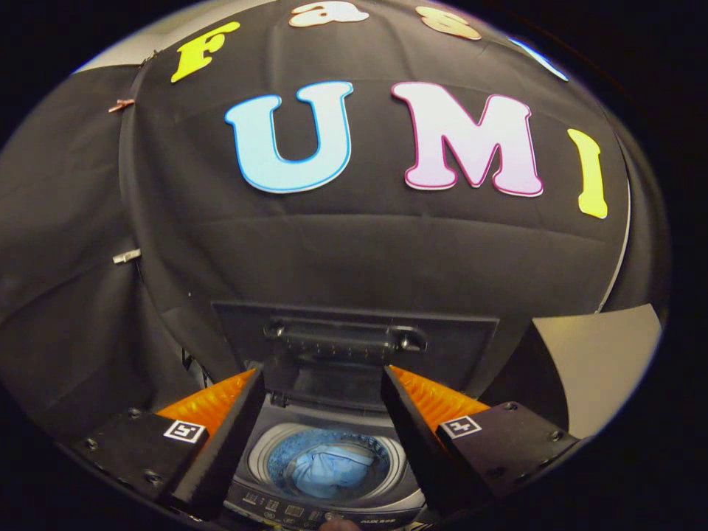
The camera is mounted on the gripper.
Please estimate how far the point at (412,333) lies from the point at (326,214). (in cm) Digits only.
39.5

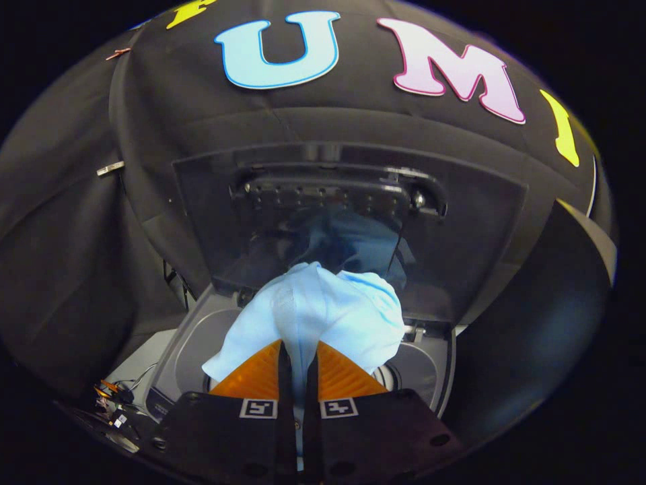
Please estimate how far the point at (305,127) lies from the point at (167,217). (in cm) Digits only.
63.2

